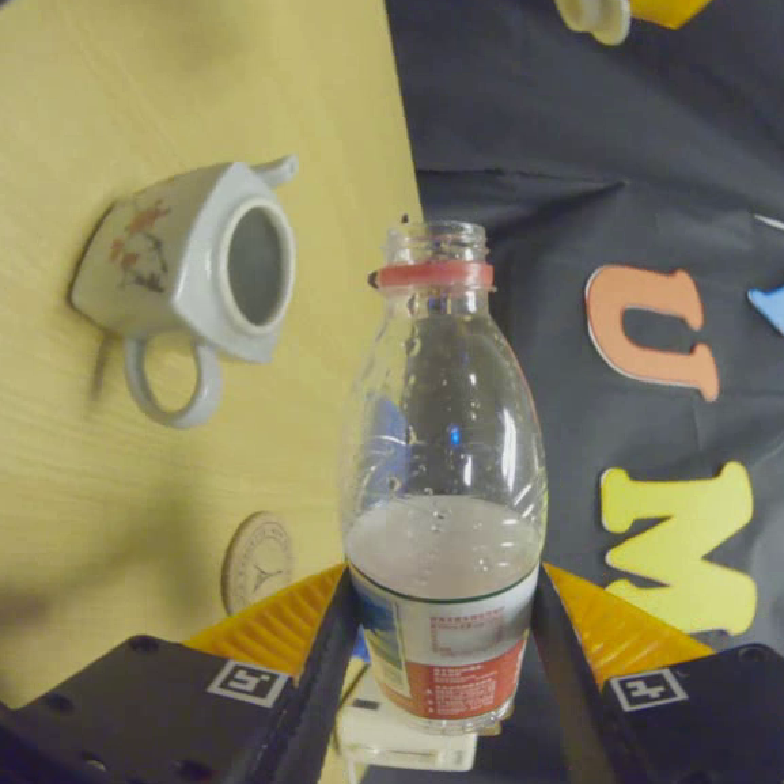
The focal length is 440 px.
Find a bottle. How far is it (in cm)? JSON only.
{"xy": [442, 458], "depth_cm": 10.2}
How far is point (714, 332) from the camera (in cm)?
83.9
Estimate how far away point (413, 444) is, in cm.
10.3
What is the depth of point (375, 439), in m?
0.106
